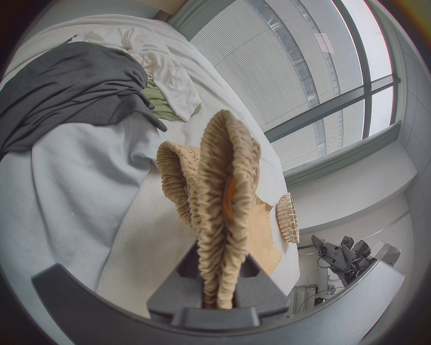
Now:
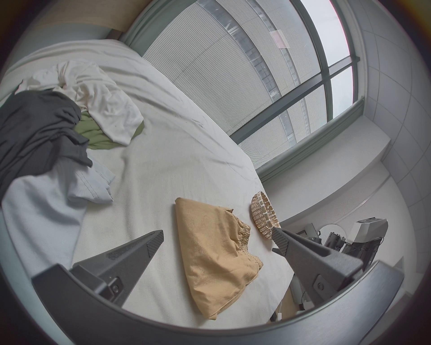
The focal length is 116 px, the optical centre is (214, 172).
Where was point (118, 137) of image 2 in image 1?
[180, 111]
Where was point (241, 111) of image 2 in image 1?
[280, 110]
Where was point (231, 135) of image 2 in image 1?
[265, 132]
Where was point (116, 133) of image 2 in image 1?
[179, 107]
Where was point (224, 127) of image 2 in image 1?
[259, 122]
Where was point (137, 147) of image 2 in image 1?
[196, 125]
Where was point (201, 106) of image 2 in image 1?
[241, 98]
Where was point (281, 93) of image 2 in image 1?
[320, 100]
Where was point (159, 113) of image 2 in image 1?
[210, 98]
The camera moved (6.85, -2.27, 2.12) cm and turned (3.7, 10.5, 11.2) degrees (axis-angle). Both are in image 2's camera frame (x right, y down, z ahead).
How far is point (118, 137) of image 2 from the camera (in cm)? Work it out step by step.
Match in image 1: (180, 111)
Lens distortion: too large to triangulate
Depth ≈ 20.3 cm
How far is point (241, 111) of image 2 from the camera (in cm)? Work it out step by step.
Match in image 1: (280, 110)
Lens distortion: too large to triangulate
Depth ≈ 123.1 cm
